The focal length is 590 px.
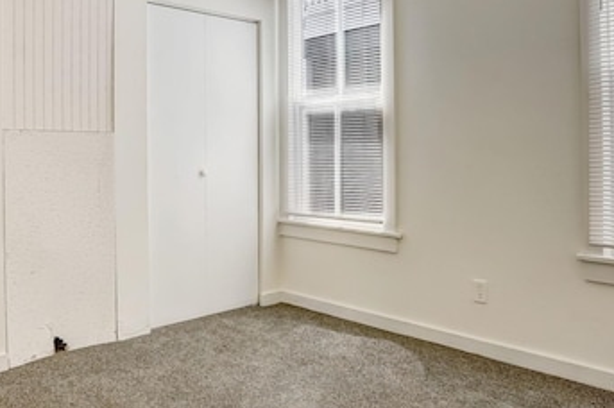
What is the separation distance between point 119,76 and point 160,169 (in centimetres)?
65

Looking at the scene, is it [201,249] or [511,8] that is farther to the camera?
[201,249]

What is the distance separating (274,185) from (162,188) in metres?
0.92

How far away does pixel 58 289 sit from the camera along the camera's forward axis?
132 inches

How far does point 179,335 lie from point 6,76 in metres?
1.79

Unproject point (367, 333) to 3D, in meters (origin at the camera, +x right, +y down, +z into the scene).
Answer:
(0.37, 0.78, 3.73)

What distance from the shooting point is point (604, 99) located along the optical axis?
275 cm

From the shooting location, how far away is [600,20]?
2.72 m

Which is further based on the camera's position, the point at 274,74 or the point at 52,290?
the point at 274,74

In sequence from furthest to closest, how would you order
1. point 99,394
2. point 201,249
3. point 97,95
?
point 201,249 > point 97,95 > point 99,394

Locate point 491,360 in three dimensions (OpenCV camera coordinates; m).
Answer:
(0.98, 0.82, 3.27)

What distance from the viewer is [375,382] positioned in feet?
9.80

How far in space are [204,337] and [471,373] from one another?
1.55 metres

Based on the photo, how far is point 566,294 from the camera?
2983mm

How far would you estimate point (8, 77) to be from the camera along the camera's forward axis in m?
3.09

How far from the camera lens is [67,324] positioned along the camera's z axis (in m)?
3.41

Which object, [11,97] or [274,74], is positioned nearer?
[11,97]

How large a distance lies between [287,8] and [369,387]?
107 inches

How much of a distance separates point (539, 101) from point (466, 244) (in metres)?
0.88

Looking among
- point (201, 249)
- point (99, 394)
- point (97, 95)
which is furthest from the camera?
point (201, 249)

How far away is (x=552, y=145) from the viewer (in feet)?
9.67

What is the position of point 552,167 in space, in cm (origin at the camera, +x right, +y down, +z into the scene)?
(122, -19, 296)

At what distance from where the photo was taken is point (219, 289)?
419 centimetres
